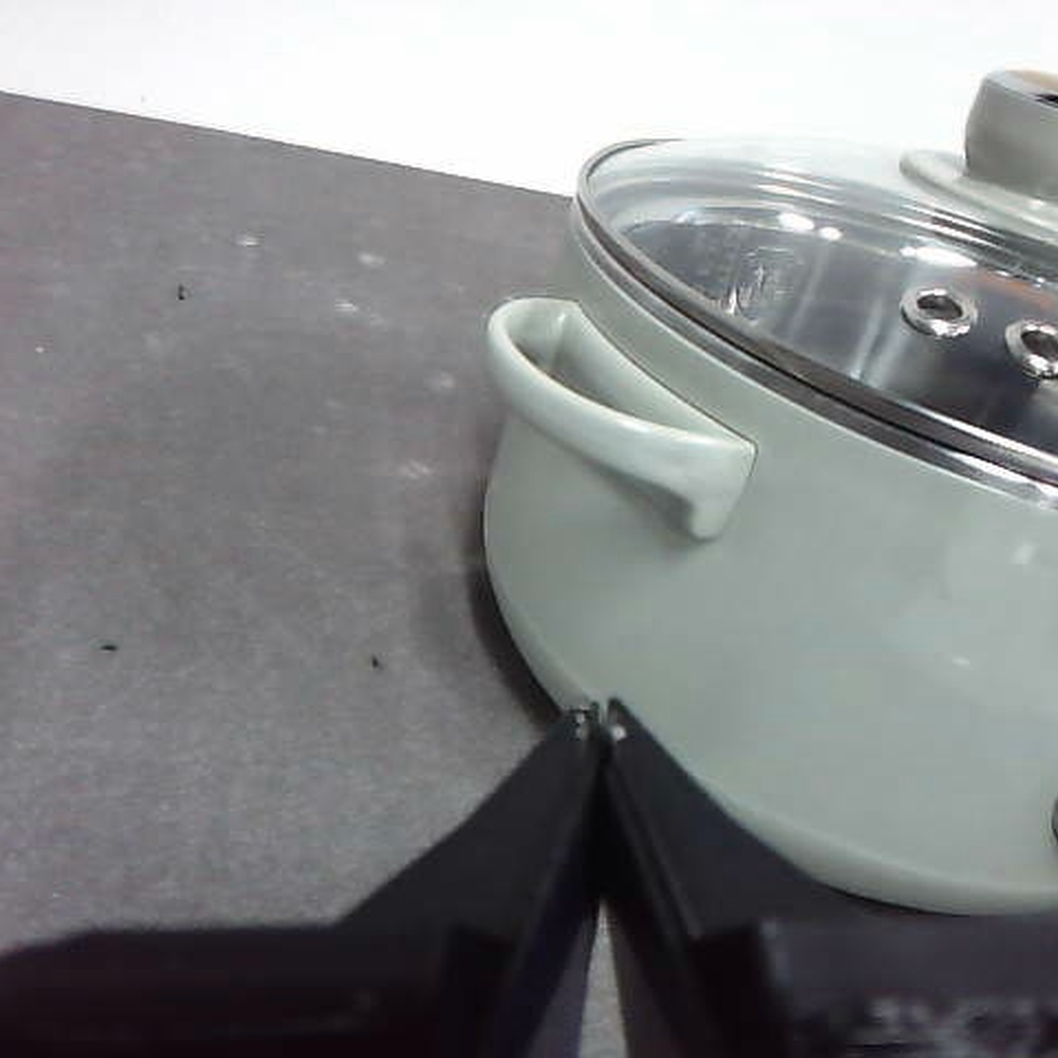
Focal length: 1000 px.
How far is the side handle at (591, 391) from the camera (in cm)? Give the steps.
Real span ≈ 7.3 cm
Opposite edges: (488, 323), (743, 493)
Span in the image = sqrt((743 - 488)^2 + (493 - 323)^2) = 306 px
Depth = focal length * real span / span in the image = 1000 * 7.3 / 306 = 23.9 cm
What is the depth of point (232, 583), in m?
0.32
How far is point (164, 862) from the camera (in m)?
0.24
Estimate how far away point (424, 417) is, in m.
0.44
